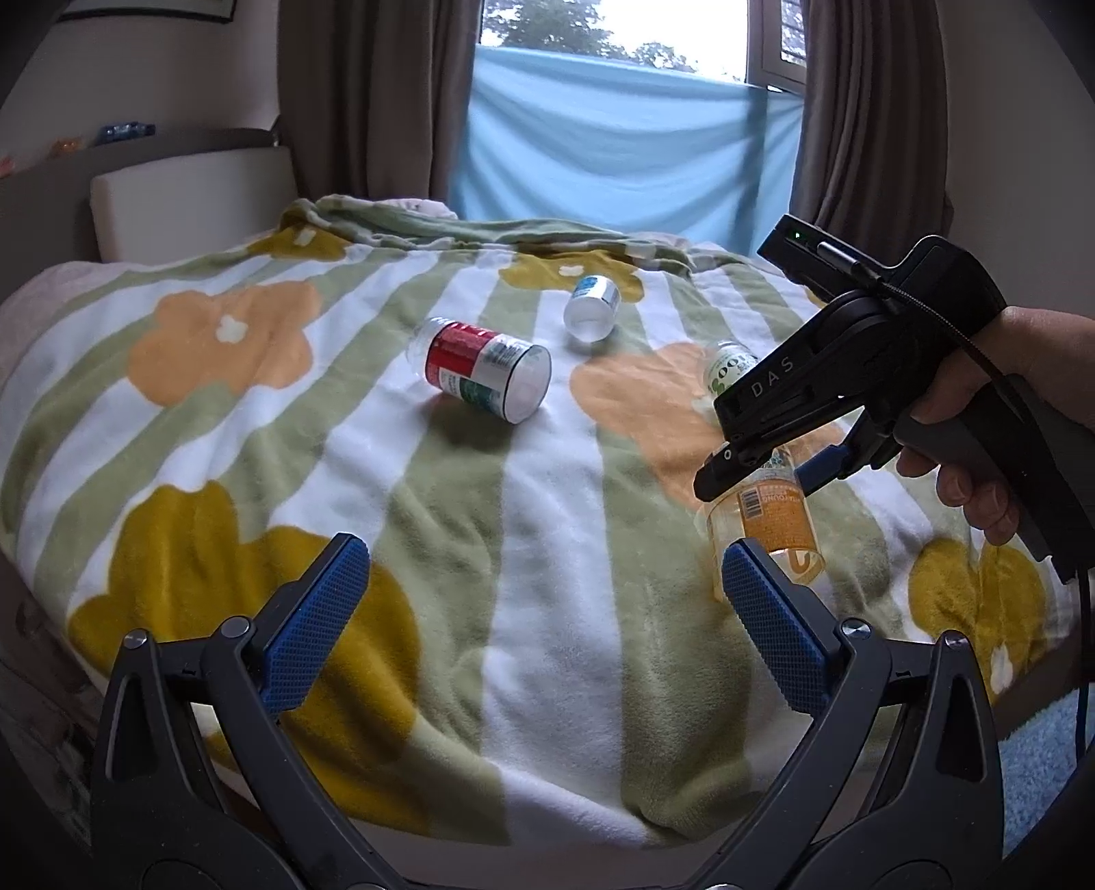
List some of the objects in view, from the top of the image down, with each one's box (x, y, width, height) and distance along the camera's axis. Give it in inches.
- blue cloth: [449, 46, 354, 207]; 42.5 in
- striped floral blanket: [0, 196, 1073, 650]; 7.4 in
- small white bottle: [563, 275, 58, 68]; 19.1 in
- clear jar with red label: [406, 318, 146, 106]; 12.4 in

